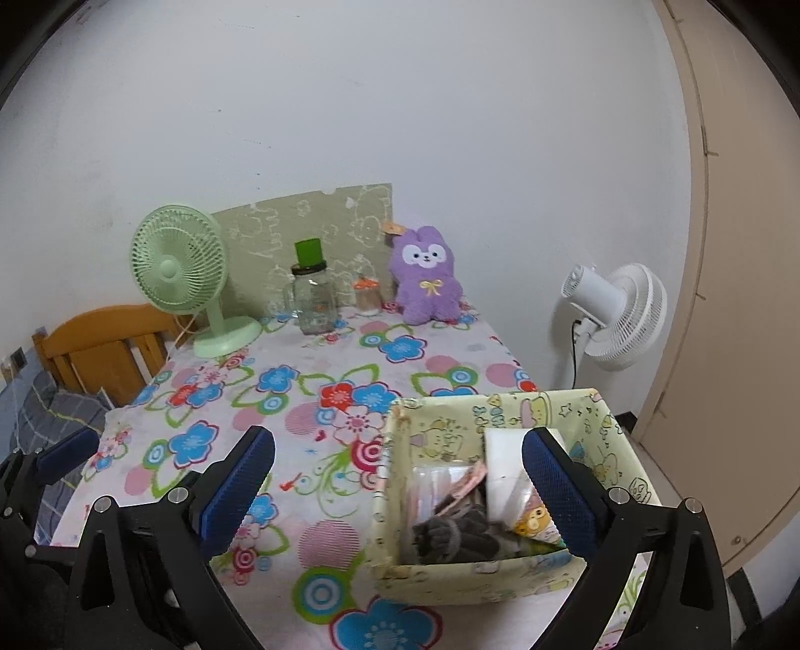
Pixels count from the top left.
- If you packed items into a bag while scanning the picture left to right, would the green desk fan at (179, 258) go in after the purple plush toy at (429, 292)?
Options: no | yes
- no
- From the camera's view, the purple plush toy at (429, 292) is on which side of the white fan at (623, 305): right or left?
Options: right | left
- left
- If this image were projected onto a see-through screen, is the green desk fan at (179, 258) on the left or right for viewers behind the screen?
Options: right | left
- right
